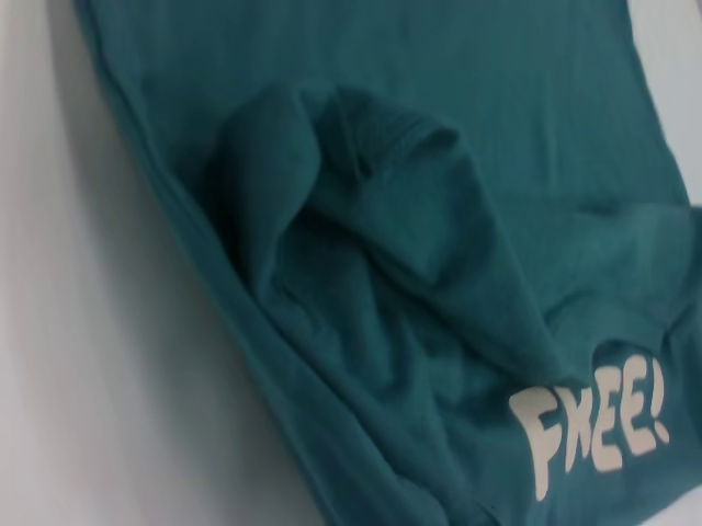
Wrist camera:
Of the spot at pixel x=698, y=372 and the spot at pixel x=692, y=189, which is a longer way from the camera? the spot at pixel x=692, y=189
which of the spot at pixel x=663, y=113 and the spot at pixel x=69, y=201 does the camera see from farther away the spot at pixel x=663, y=113
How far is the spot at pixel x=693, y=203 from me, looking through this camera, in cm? 60.2cm
